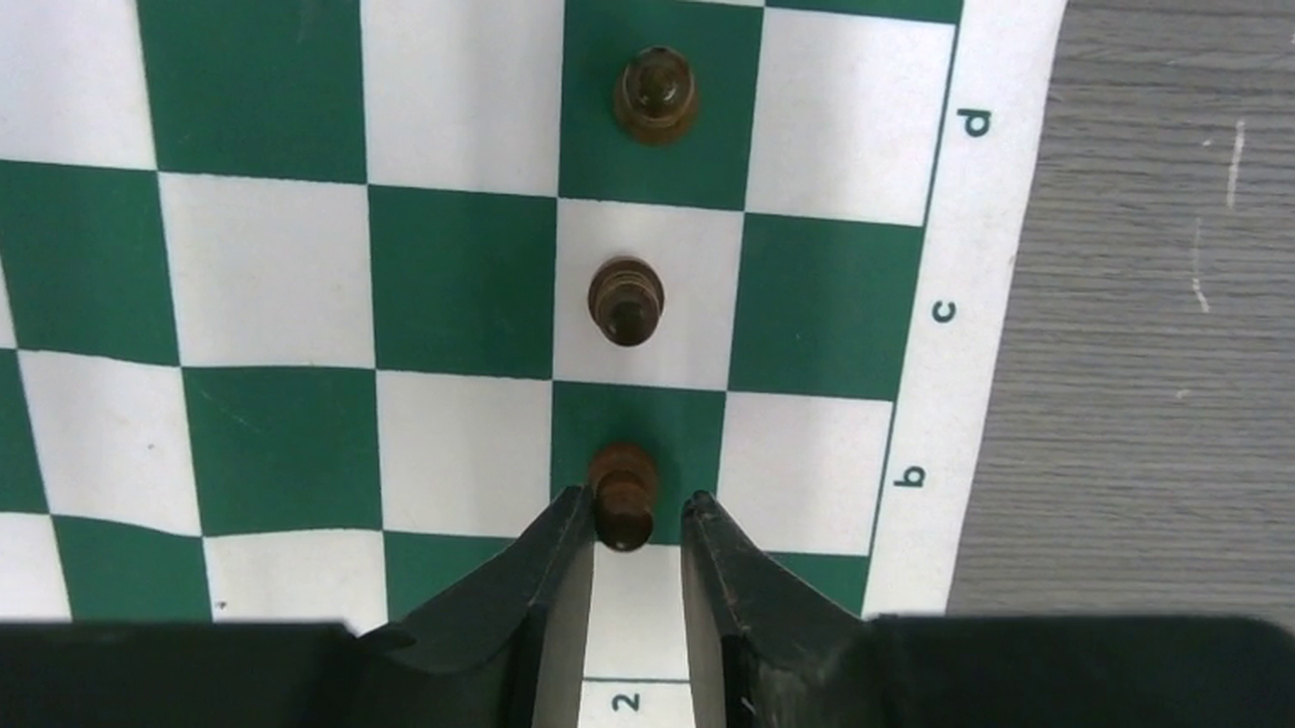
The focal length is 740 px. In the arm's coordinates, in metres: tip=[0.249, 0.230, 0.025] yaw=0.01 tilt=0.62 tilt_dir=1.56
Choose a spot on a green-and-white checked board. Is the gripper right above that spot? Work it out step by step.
Green-and-white checked board: at (288, 203)
Spot straight below the gripper: (633, 506)
Gap right in the picture ~ -0.067 m
Gap up in the picture ~ 0.060 m
Picture right, in the arm's axes = (cos(yaw), sin(yaw)) = (cos(0.01), sin(0.01)) = (1.000, 0.010)
Picture up, in the arm's axes = (-sin(yaw), cos(yaw)) = (-0.010, 1.000)
Move = gap right * picture right + gap up * picture up = -0.067 * (1.000, 0.010) + 0.060 * (-0.010, 1.000) = (-0.068, 0.059) m
New position = tip + move = (0.249, 0.230) + (-0.068, 0.059) = (0.181, 0.289) m
Distance to move = sqrt((-0.068)**2 + 0.059**2) = 0.090 m
Lined up (within 0.02 m)? 0.090 >= 0.02, so no
